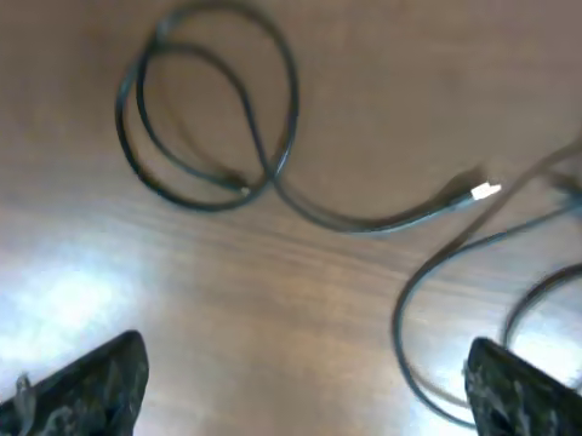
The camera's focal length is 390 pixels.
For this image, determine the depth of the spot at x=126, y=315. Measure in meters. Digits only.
0.399
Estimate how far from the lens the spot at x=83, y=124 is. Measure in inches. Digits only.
14.7
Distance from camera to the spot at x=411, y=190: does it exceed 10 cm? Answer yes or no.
yes
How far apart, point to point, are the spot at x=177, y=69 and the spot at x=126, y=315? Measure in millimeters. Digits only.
242
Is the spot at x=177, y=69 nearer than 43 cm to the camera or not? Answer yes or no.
yes
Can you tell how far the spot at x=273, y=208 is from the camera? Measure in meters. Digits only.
0.337
